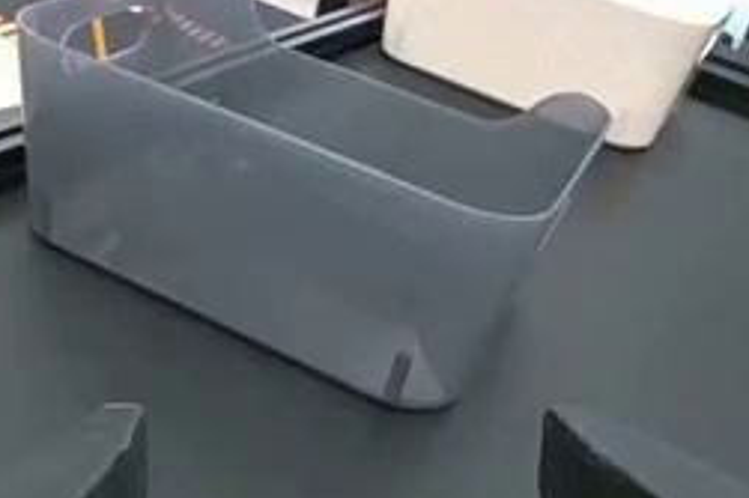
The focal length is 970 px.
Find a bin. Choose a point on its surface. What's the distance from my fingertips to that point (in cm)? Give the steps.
Where the fingertips would meet: pixel (345, 465), depth ≈ 11.0 cm
Bin: pixel (329, 210), depth ≈ 29.3 cm
Forward = object depth - fingertip depth = 29.3 - 11.0 = 18.3 cm
Right of the fingertips ≈ 1.2 cm
Down from the fingertips ≈ -4.5 cm
Straight-line distance = √(forward² + right² + down²) = √(18.3² + 1.2² + (-4.5)²) = 18.9 cm
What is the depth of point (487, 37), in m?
0.57
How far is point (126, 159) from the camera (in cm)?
32.3
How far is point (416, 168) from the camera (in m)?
0.41
